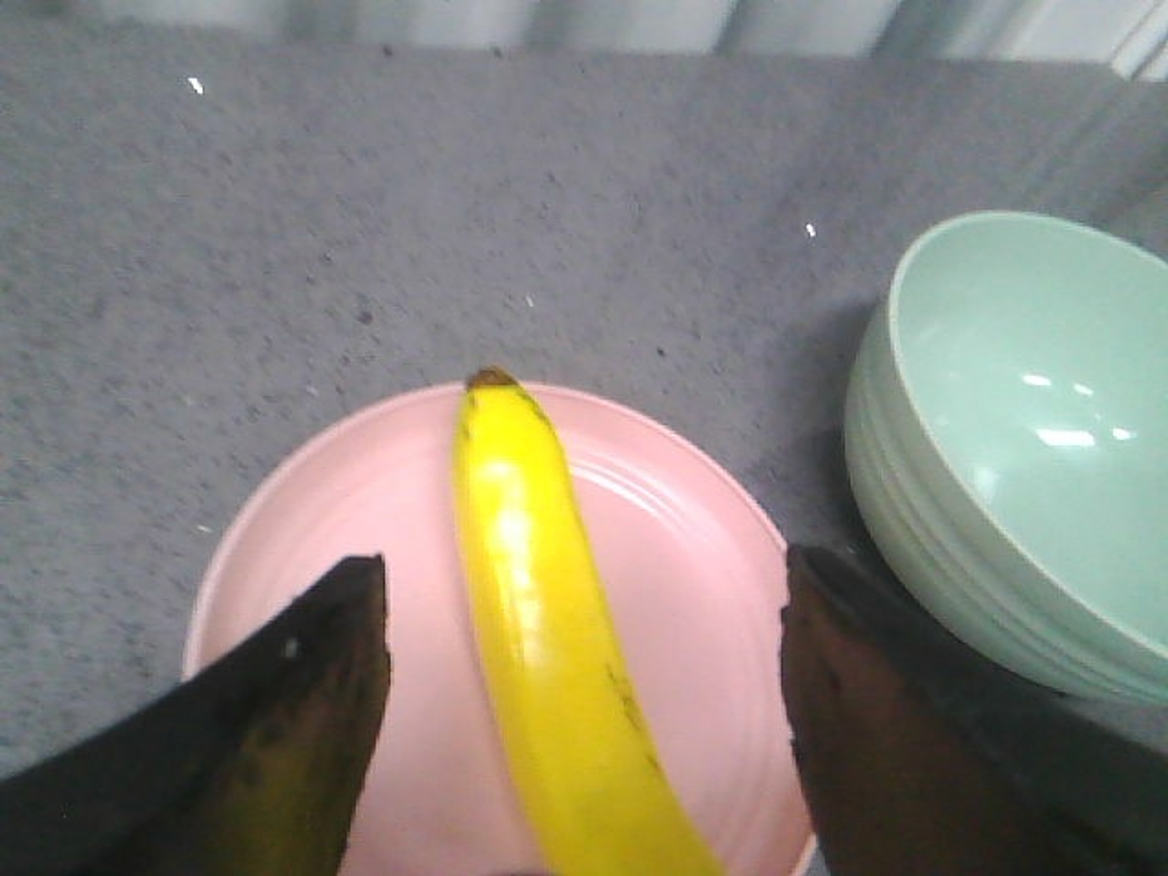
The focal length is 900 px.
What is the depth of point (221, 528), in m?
0.289
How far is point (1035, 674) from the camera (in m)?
0.284
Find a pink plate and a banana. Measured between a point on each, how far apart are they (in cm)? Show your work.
Pink plate: pixel (703, 550), depth ≈ 32.2 cm
Banana: pixel (550, 639), depth ≈ 23.2 cm
Difference in the image plane ≈ 5.2 cm
Depth difference = 32.2 − 23.2 = 9.0 cm
Distance = √(difference in the image plane² + depth difference²) = √(5.2² + 9.0²) = 10.4 cm
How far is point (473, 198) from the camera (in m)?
0.417
